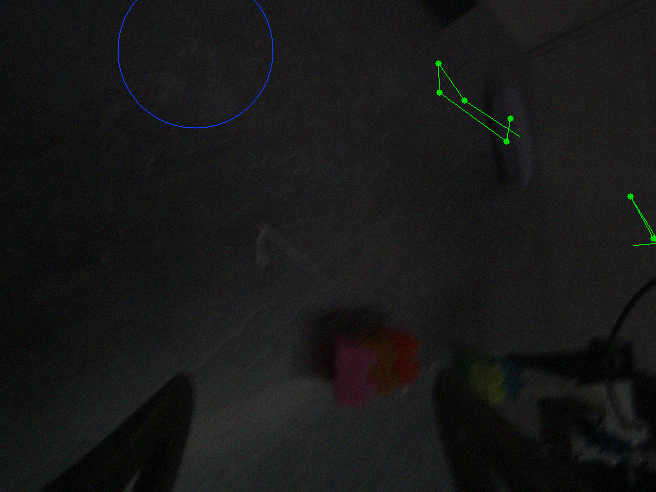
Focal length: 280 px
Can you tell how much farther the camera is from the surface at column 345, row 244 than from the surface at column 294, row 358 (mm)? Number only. 36
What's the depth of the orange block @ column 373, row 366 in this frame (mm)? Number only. 183
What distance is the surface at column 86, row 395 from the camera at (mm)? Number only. 110
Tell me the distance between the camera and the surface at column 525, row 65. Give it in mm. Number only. 670
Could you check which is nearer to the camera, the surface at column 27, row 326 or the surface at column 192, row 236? surface at column 27, row 326
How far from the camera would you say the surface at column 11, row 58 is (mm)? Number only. 97
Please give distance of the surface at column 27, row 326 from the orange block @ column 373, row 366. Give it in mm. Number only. 170
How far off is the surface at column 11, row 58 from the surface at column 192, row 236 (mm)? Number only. 91
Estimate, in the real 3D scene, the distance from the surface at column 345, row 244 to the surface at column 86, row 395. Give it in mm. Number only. 164
